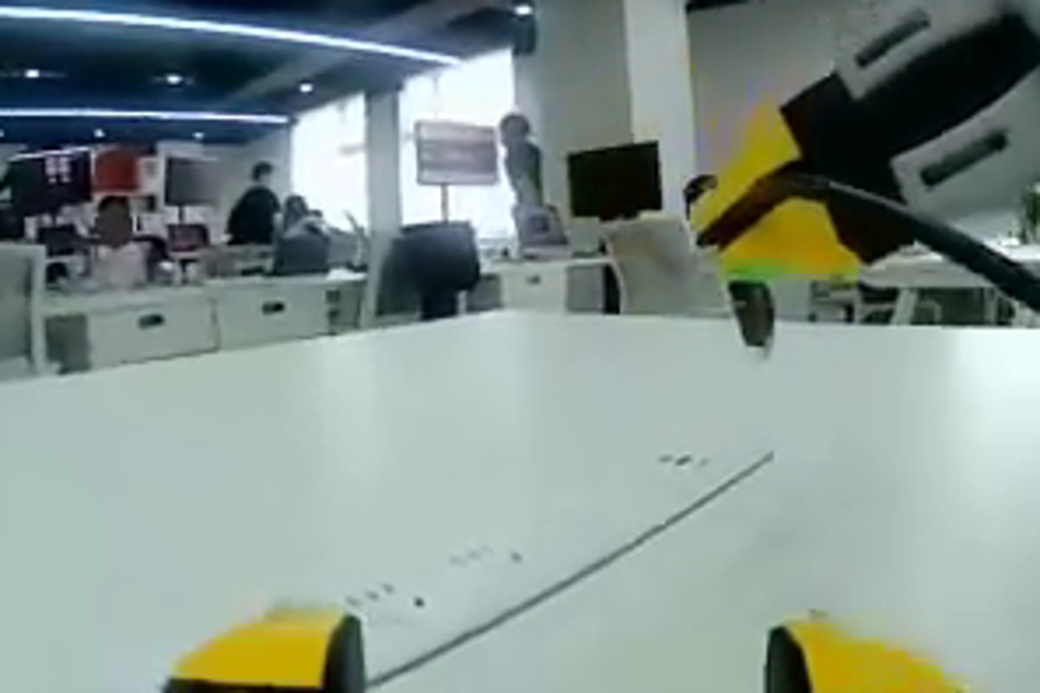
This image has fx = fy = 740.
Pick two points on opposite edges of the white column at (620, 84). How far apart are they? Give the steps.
True size ≈ 103.6 cm
Edge pixels: (530, 84), (691, 84)
Size in pixels = 691 − 530 = 161 px
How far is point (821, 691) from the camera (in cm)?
7.8
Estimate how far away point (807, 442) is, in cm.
35.6
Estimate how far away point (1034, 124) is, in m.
0.17
